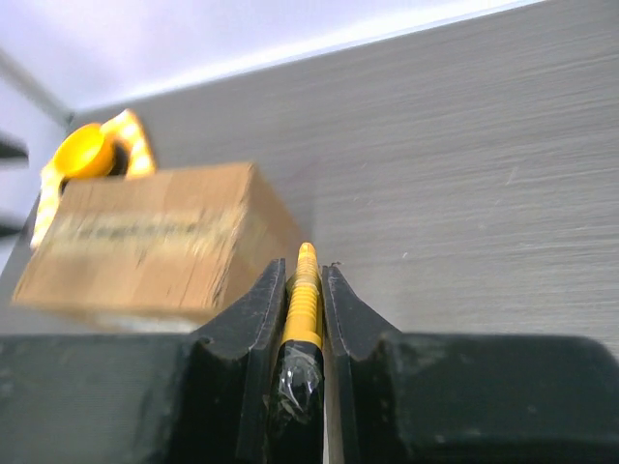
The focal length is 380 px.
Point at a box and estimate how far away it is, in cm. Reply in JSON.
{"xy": [162, 248], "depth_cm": 35.0}
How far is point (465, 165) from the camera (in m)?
0.49
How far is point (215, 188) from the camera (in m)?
0.37
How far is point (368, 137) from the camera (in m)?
0.56
